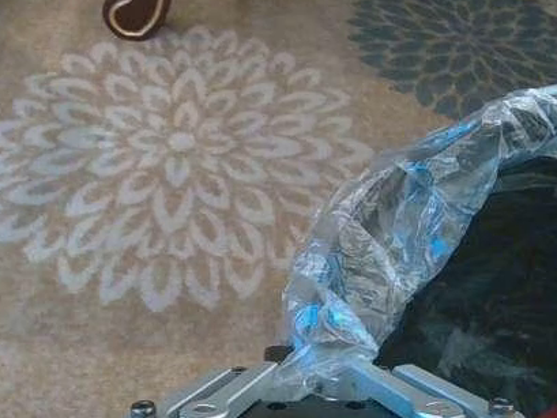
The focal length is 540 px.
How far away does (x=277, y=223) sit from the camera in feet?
1.92

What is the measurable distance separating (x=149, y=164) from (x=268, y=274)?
0.646 ft

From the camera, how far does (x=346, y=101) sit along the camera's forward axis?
28.24 inches

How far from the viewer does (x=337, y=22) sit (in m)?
0.82

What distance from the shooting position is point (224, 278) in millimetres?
539

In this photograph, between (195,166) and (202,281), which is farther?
(195,166)

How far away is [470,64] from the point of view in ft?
2.59

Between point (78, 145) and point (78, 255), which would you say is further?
point (78, 145)

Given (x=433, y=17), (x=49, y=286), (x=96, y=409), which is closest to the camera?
(x=96, y=409)

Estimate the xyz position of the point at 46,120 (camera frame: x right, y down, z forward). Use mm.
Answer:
(-278, -106, 647)

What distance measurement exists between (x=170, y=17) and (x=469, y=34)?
452 mm

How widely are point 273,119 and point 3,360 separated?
0.41 meters

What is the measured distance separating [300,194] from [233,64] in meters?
0.23

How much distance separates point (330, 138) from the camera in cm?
67.3

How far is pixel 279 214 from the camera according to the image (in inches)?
23.41

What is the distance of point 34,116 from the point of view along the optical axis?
0.65 meters

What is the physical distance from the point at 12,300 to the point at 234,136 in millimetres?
307

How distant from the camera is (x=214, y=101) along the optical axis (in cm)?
69.3

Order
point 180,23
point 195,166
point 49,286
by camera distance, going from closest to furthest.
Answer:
1. point 49,286
2. point 195,166
3. point 180,23

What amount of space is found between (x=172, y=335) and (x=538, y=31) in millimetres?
742

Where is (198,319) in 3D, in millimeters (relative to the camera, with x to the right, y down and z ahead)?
(-77, 106, 510)

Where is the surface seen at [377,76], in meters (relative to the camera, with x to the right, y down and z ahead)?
(0.138, -0.182, 0.753)

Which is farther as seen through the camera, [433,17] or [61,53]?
[433,17]
